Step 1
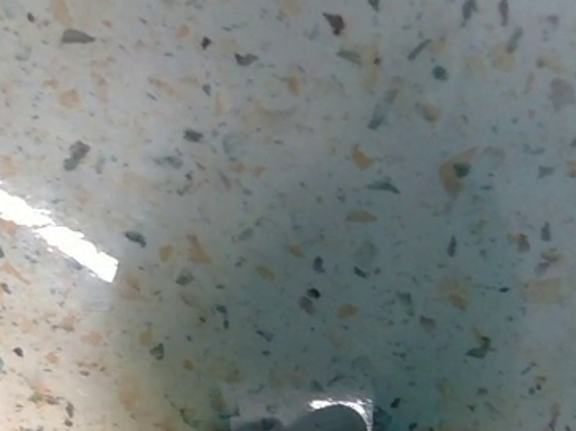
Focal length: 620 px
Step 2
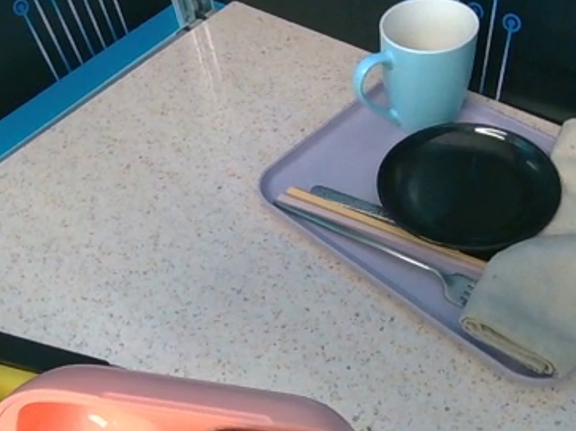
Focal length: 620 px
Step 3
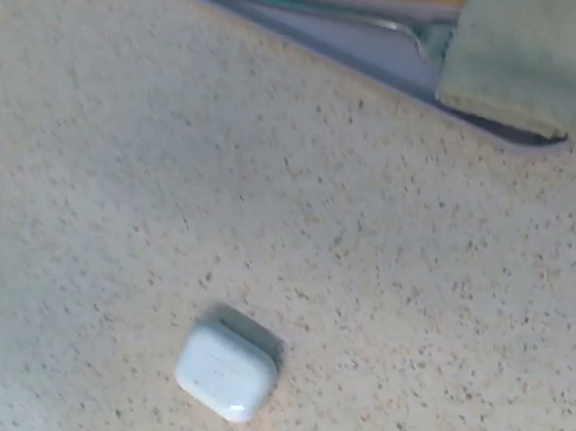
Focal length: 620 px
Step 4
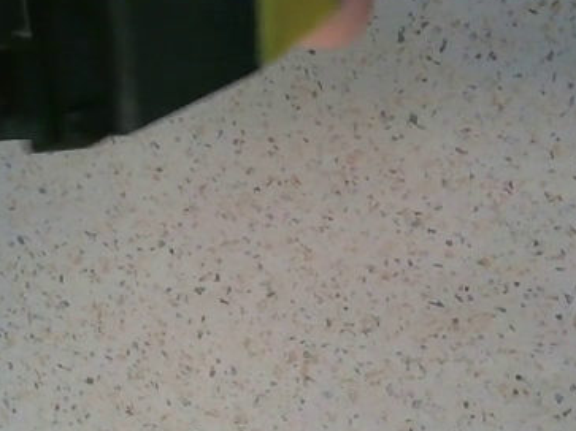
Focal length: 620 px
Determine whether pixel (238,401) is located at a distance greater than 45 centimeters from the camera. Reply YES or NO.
NO
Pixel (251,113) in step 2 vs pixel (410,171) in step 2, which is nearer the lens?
Pixel (410,171) in step 2 is the nearer one.
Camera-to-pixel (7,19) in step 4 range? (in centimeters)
About 12.3 centimeters from the camera.
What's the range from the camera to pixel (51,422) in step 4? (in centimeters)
Roughly 28.6 centimeters.
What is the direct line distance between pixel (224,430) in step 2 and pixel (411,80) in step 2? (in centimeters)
Somewhere around 48.7 centimeters.
